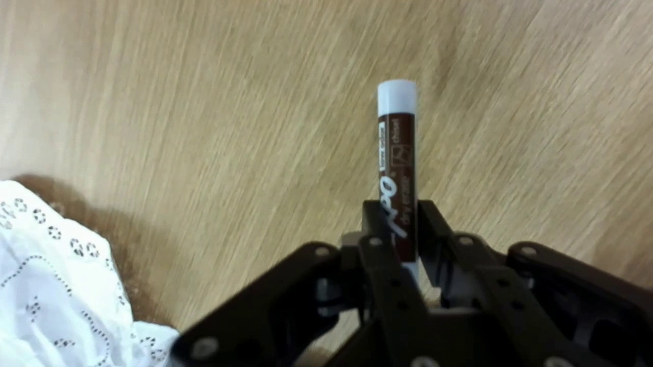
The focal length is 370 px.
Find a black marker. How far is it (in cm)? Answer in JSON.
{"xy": [397, 153], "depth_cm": 15.1}
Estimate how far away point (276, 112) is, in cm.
20.2
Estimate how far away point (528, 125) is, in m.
0.173
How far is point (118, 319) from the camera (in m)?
0.271
